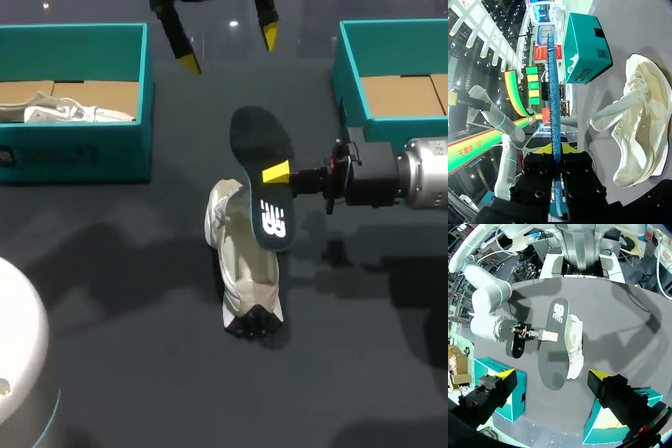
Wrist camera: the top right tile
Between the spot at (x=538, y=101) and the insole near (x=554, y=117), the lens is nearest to the insole near (x=554, y=117).
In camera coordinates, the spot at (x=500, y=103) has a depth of twenty-one feet.
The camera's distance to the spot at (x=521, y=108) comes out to twenty-four feet.
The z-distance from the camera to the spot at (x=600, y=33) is one foot.
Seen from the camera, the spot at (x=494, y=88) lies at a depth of eighteen feet.
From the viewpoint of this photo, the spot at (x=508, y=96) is twenty-two feet away.
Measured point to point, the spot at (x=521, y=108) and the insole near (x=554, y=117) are twenty-five feet apart.
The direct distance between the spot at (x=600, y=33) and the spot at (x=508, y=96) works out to twenty-five feet.
